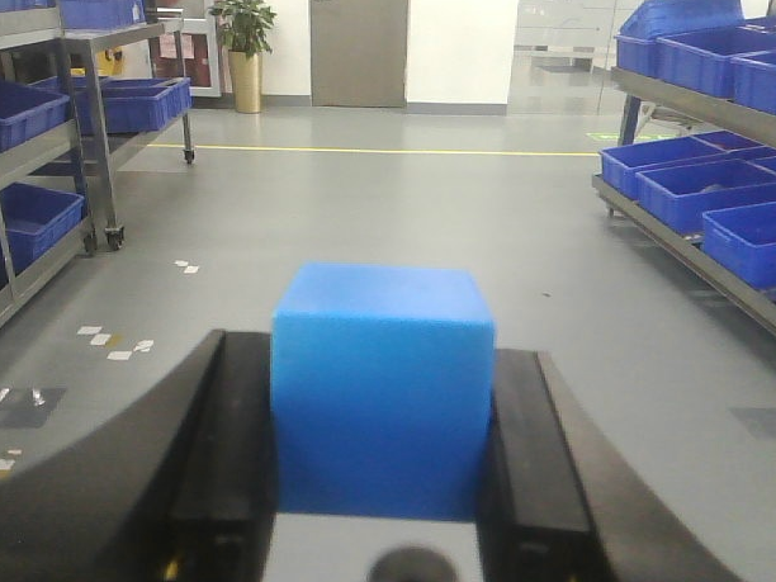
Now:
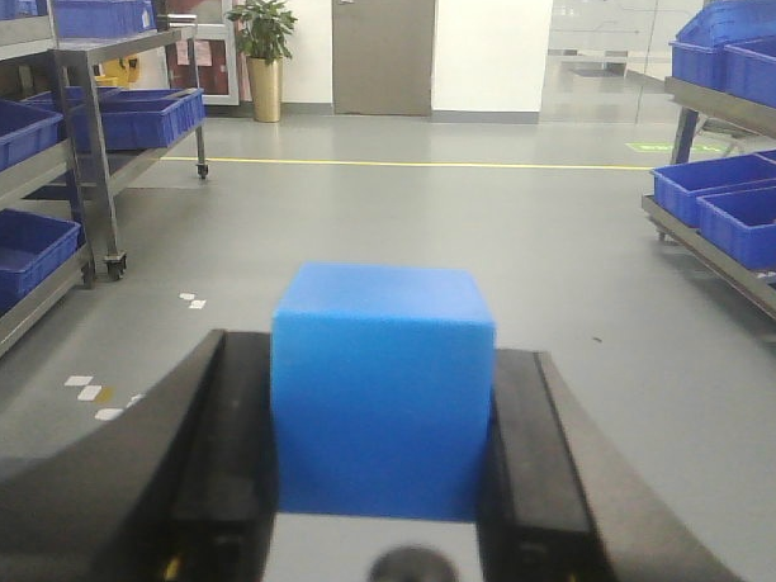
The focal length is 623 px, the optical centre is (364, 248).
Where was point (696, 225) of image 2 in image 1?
[636, 197]
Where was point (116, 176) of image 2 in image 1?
[114, 155]
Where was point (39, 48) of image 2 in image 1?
[48, 36]
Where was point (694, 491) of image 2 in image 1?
[617, 405]
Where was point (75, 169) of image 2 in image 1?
[78, 147]
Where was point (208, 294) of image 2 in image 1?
[201, 261]
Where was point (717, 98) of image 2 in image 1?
[652, 85]
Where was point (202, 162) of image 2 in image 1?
[188, 148]
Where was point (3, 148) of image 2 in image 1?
[21, 124]
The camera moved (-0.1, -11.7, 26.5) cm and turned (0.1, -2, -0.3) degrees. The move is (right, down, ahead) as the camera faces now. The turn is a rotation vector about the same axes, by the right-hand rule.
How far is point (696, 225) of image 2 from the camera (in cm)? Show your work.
In image 1: (636, 197)
Lens distortion: small
With the camera's turn undone = (636, 197) rotated by (-0.1, 2, 0.3) degrees = (663, 199)
Shift in x = 663 - 696 = -33 px
Pixels from centre = 663 - 364 = 299 px
Depth = (focal length * move right - pixels from centre * move ahead) / shift = (623 * (-0.1) - 299 * 26.5) / (-33) = (-62.3 - 7923.5) / (-33) = -7985.8 / (-33) = 242.0 cm
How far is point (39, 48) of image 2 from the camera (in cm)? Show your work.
In image 1: (48, 36)
Lens distortion: small
With the camera's turn undone = (48, 36) rotated by (-0.1, 2, 0.3) degrees = (76, 39)
Shift in x = 76 - 39 = 37 px
Pixels from centre = 76 - 364 = -288 px
Depth = (focal length * move right - pixels from centre * move ahead) / shift = (623 * (-0.1) - (-288) * 26.5) / 37 = (-62.3 - (-7632)) / 37 = 7569.7 / 37 = 204.6 cm
